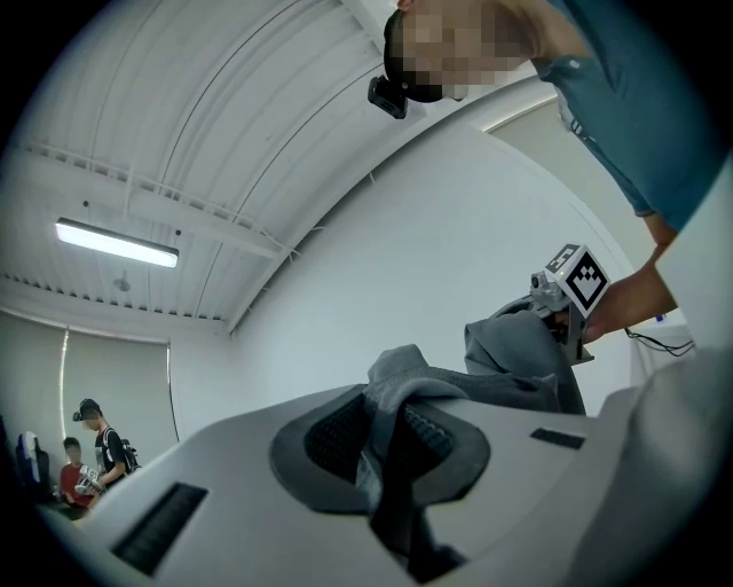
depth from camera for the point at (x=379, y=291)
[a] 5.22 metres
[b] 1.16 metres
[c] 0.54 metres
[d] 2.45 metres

b

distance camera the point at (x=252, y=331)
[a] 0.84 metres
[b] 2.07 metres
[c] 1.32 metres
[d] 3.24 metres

b

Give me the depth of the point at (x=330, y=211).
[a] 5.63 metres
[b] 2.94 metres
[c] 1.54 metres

c

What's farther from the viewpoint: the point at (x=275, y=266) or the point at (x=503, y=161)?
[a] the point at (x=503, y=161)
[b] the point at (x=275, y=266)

b

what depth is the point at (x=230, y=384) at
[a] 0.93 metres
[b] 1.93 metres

b

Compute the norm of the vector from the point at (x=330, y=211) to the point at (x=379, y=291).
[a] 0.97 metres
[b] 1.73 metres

a

